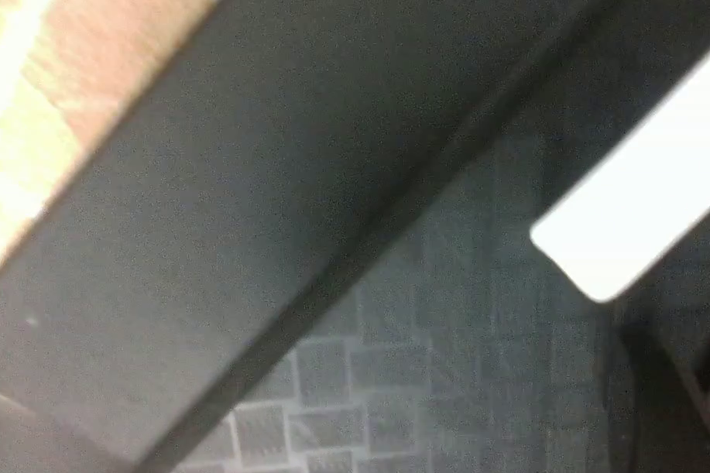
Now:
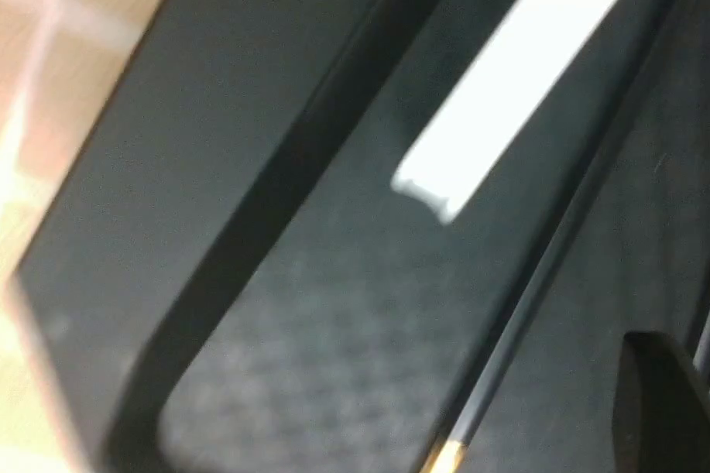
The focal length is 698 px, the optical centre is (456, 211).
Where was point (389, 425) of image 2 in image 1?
out of view
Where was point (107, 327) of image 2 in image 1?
[139, 372]
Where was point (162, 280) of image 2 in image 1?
[238, 313]
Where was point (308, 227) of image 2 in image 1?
[409, 261]
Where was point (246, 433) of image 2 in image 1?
out of view
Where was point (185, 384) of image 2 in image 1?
[195, 452]
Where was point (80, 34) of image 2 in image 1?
out of view
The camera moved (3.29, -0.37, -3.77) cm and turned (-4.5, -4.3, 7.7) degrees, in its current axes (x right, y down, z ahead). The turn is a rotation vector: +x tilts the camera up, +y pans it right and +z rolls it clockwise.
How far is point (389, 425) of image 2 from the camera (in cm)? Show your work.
Same point in image 1: out of view, so can't triangulate
Estimated depth ≈ 17.6 cm
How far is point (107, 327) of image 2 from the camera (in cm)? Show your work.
Same point in image 1: (139, 372)
Lens distortion: small
With the camera's turn undone = (139, 372) rotated by (4.5, 4.3, -7.7) degrees = (224, 347)
Shift in x = 224 - 107 = 117 px
Pixels from centre = 224 - 456 = -232 px
Depth = (focal length · move right - pixels from centre · move ahead) / shift = (698 · 3.29 - (-232) · (-3.77)) / 117 = (2296.42 - 874.64) / 117 = 1421.78 / 117 = 12.2 cm
